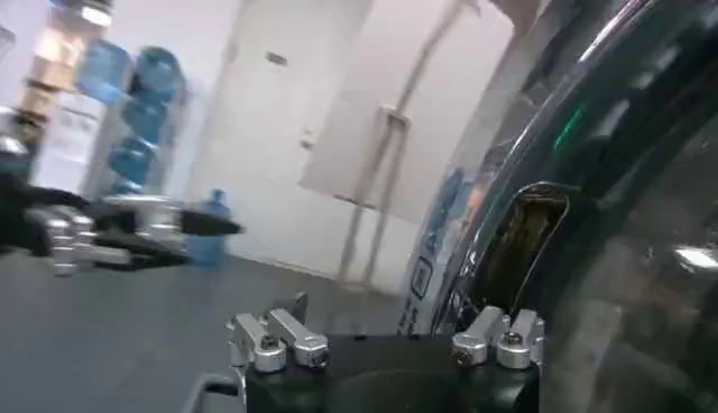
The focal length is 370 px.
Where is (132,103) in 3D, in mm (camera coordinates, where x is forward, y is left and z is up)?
(1863, 1178, 555)

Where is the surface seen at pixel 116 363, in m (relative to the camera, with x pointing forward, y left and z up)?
(0.800, 0.544, -0.334)

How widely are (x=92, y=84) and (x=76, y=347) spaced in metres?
1.457

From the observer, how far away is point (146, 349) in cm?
89.9

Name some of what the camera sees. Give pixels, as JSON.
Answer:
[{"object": "door", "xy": [628, 226]}]

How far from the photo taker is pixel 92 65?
1.736 m

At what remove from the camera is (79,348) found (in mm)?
818

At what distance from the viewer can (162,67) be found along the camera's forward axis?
1.863m

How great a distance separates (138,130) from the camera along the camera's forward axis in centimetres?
188.3

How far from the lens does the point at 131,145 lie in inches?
73.81

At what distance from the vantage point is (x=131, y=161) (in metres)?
1.876

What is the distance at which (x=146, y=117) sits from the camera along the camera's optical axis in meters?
1.883
